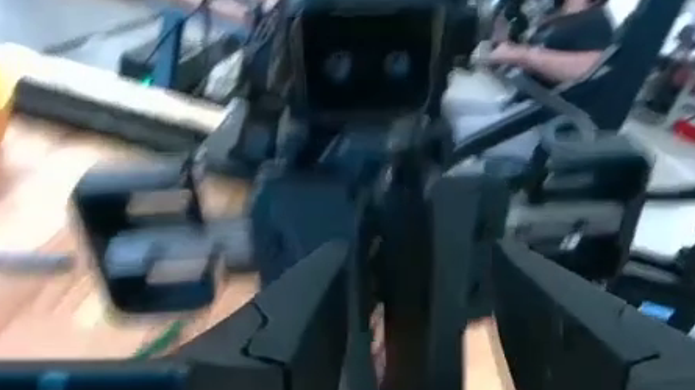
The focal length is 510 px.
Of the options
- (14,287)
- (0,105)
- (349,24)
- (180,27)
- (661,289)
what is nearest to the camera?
(349,24)

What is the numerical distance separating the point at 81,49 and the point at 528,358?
360.0 centimetres

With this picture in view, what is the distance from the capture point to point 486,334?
45.8 cm

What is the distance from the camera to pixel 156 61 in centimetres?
158.9

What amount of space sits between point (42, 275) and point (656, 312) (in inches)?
25.87

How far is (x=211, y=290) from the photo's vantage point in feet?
0.57

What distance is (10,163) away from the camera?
501mm

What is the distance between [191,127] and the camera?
2.086ft

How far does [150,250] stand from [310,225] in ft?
0.16

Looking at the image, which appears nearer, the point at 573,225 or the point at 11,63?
the point at 573,225

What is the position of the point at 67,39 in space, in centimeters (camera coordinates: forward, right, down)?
(319.3, -171.8, -96.1)

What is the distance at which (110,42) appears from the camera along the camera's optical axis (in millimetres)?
3395

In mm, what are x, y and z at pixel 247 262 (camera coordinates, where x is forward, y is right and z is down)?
(175, -33, 23)

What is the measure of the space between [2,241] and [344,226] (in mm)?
362

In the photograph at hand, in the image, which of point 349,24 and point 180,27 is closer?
point 349,24

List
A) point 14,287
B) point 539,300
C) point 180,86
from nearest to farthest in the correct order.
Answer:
point 539,300, point 14,287, point 180,86

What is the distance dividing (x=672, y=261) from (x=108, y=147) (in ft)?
2.37

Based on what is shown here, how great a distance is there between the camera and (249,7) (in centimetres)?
152.7

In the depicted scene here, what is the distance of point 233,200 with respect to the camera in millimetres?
545

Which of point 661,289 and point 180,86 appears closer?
point 661,289

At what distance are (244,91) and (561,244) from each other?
448 millimetres

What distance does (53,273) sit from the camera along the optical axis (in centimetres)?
39.2

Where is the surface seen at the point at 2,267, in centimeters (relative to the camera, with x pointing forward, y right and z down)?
(38.3, -24.9, 5.2)
